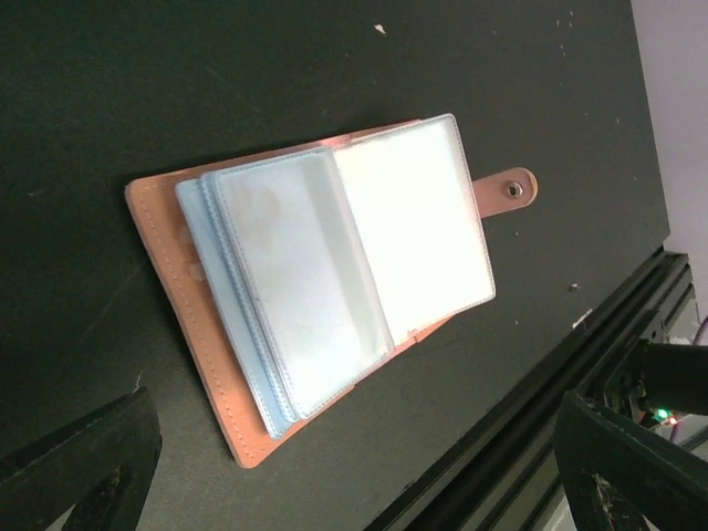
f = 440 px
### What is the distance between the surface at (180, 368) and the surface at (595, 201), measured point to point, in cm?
About 39.6 centimeters.

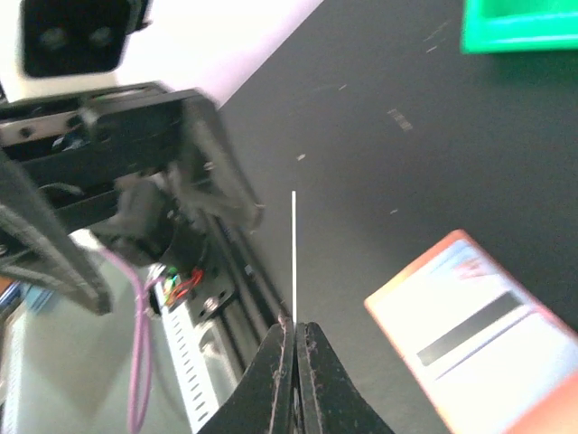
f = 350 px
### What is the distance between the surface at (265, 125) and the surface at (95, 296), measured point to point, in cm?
About 44.3 centimeters.

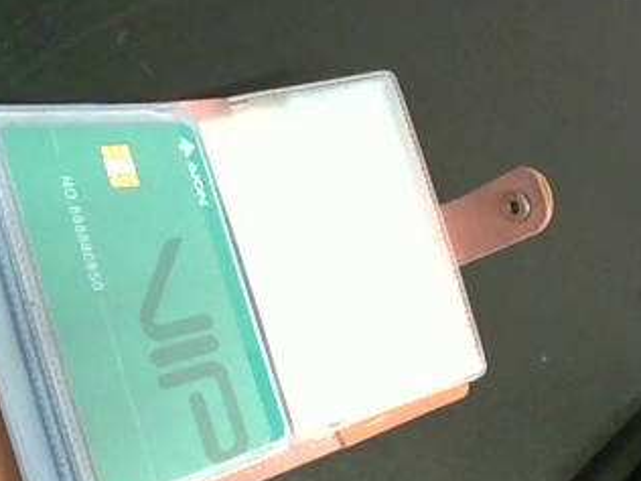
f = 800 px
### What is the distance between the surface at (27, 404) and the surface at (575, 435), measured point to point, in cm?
About 21.2 centimeters.

